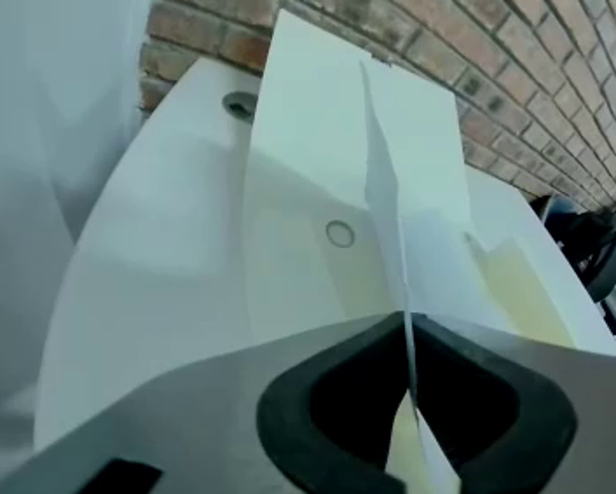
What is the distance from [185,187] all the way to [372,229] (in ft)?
0.569

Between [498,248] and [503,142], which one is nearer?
[498,248]

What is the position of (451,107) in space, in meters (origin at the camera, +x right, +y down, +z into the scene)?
(0.231, -0.233, 0.353)

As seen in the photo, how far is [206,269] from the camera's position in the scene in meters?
0.195

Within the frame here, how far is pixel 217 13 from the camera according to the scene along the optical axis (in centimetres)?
27.3

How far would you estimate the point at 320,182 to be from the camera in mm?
256

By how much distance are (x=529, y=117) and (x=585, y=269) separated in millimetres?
515

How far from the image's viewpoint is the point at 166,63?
32.9 centimetres

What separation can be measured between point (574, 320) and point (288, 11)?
2.275 feet

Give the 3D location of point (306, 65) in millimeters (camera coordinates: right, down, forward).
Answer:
(-14, -201, 260)

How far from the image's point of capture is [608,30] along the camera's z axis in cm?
17.4

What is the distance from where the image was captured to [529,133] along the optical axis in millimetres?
418

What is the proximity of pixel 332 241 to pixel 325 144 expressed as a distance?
10.4cm

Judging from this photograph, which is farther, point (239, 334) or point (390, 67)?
point (390, 67)

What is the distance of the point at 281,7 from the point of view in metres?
0.267

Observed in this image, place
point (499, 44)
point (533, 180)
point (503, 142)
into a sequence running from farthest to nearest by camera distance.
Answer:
point (533, 180)
point (503, 142)
point (499, 44)

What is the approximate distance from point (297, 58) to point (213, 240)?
0.702ft

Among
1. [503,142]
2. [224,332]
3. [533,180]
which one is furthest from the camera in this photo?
[533,180]

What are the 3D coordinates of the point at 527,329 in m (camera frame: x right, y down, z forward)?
(0.245, 0.113, 0.241)

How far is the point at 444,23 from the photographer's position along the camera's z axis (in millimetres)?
259

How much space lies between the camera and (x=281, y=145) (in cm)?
24.3

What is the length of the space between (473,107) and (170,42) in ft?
1.704

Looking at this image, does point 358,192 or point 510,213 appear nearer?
point 358,192
